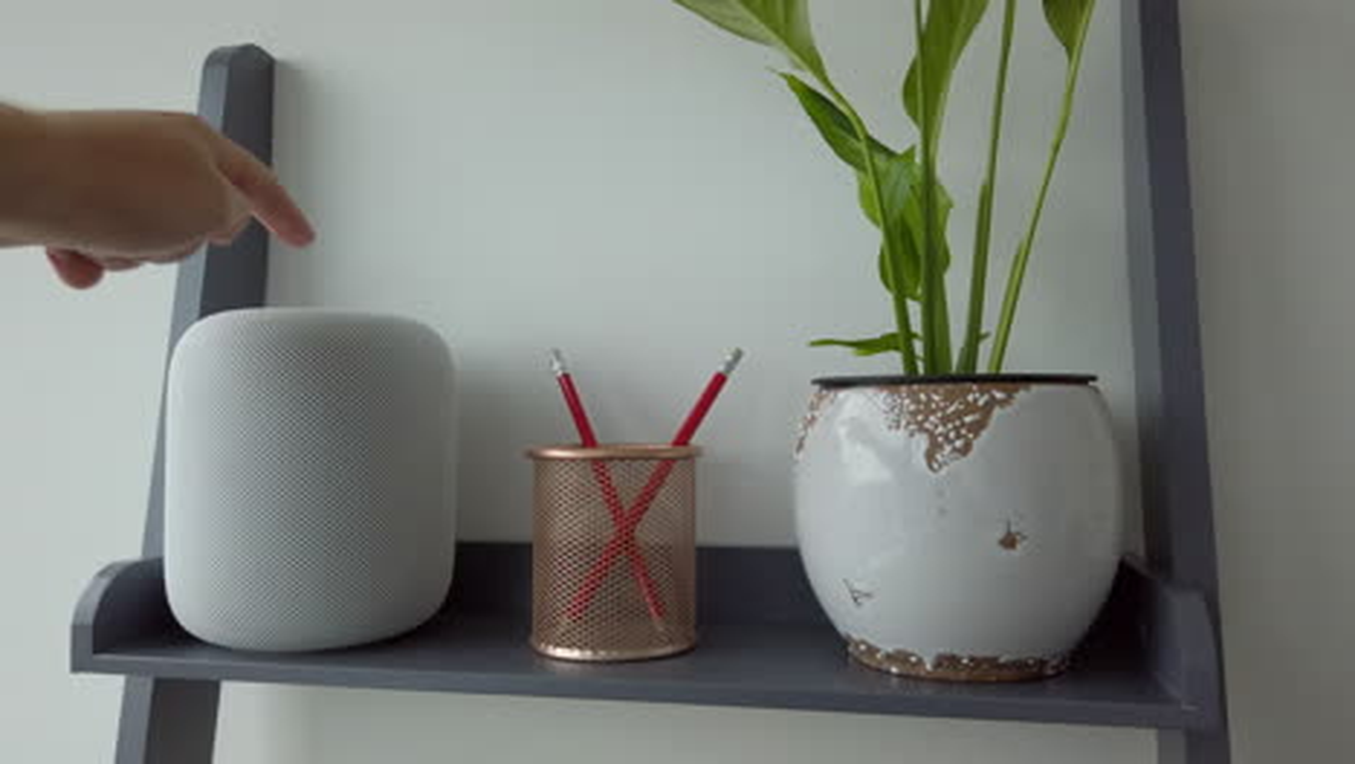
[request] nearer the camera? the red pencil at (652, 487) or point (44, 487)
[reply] the red pencil at (652, 487)
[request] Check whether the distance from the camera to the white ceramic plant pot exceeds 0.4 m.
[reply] yes
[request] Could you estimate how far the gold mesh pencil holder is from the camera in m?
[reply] 0.672 m
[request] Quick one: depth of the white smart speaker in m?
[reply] 0.670 m
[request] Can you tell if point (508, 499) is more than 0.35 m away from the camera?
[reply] yes
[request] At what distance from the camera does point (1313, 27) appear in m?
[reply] 0.710 m
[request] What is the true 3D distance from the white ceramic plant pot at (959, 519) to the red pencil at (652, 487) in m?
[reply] 0.165 m
